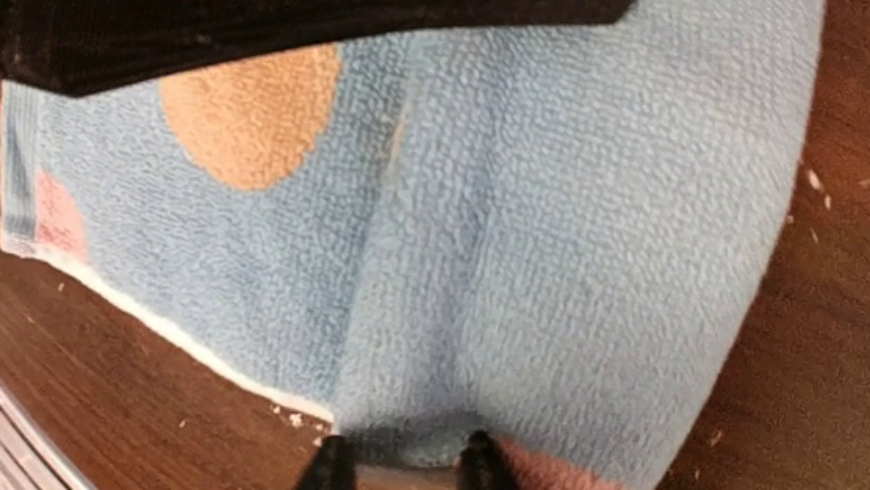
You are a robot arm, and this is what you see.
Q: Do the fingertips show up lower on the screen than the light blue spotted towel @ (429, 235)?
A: yes
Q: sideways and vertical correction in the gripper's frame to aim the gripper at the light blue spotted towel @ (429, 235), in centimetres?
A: right 0.4 and up 4.3
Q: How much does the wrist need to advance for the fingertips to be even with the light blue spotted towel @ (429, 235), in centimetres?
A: 1.3
